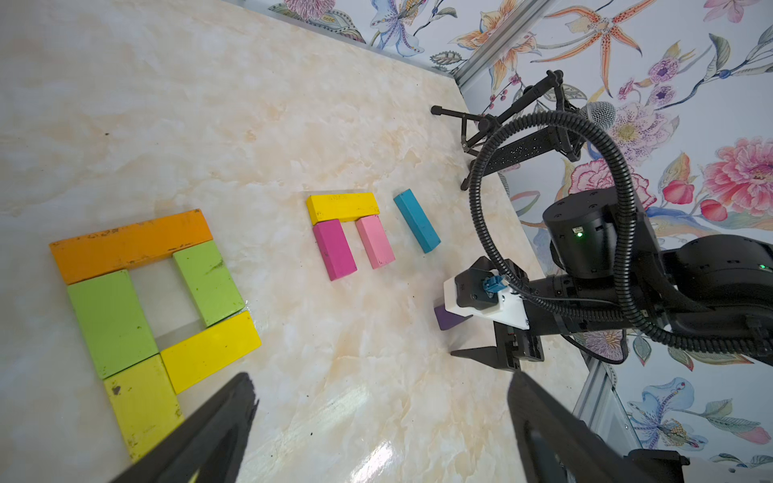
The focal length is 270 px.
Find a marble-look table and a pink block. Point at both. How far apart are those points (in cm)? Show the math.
Marble-look table: pixel (209, 104), depth ≈ 28.1 cm
Pink block: pixel (375, 242), depth ≈ 32.9 cm
Difference in the image plane ≈ 21.7 cm
Depth difference = 32.9 − 28.1 = 4.8 cm
Straight-line distance = √(difference in the image plane² + depth difference²) = √(21.7² + 4.8²) = 22.2 cm
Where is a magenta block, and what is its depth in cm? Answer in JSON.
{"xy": [334, 248], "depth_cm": 29.3}
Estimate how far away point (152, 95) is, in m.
0.251
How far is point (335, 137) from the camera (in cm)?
37.1
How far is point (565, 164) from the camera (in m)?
0.612
